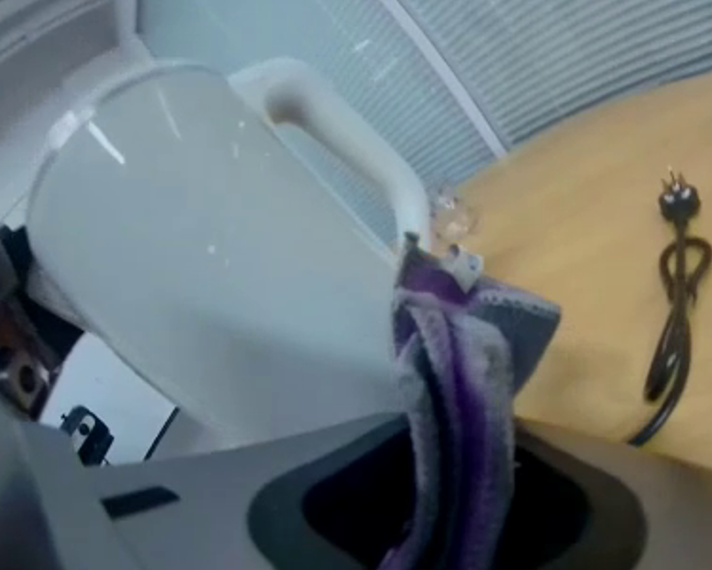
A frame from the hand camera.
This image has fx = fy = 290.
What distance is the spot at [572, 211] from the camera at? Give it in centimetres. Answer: 25.3 cm.
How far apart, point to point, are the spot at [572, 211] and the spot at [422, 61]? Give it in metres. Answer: 0.563 m.
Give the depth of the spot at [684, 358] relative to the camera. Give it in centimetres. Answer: 8.3 cm.
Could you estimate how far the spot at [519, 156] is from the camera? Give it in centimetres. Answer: 52.1 cm.
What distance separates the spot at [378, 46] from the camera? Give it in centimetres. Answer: 60.3 cm.
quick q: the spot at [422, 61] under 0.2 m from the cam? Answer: No.
